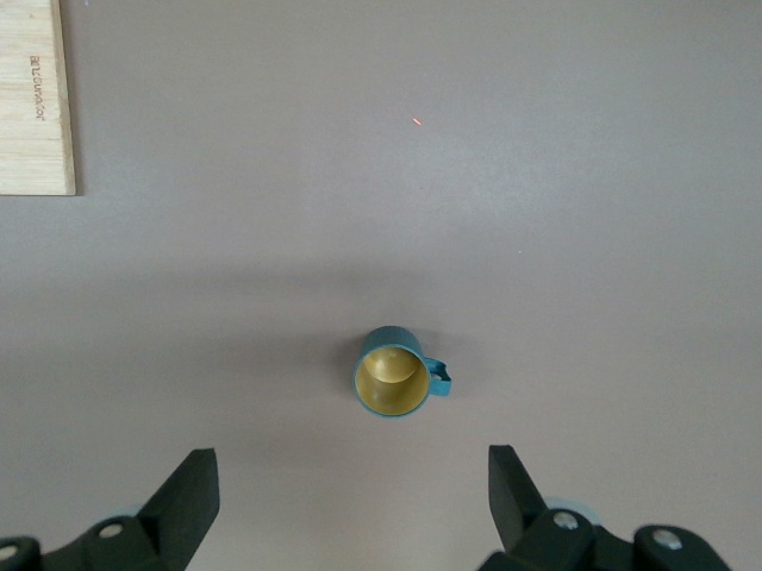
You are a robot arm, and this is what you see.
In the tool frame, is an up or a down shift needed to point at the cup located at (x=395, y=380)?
Down.
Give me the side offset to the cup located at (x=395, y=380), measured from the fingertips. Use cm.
3.0 cm to the right.
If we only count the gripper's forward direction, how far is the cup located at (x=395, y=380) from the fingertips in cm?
40.0 cm.
